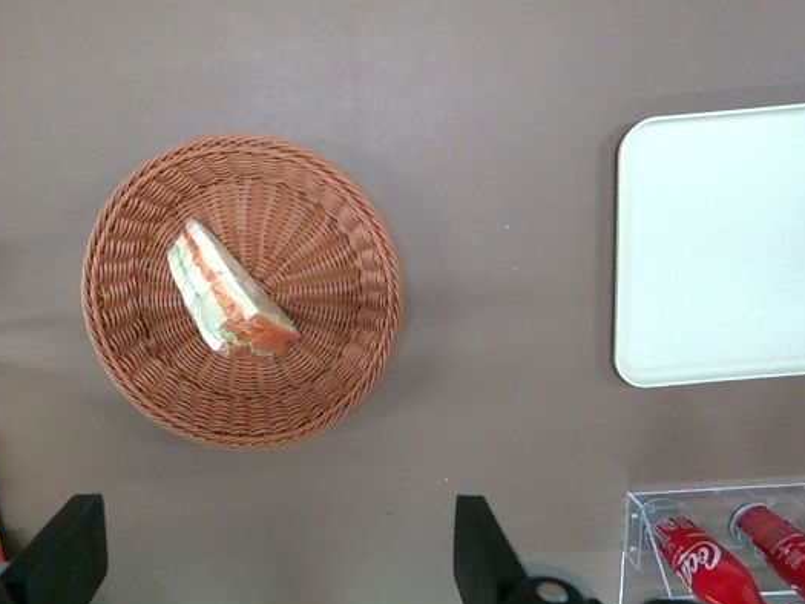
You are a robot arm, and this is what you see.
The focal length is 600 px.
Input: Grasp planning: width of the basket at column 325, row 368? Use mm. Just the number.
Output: 293
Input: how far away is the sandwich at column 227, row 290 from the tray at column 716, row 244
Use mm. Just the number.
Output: 475
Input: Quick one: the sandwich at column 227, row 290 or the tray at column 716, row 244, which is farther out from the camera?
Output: tray
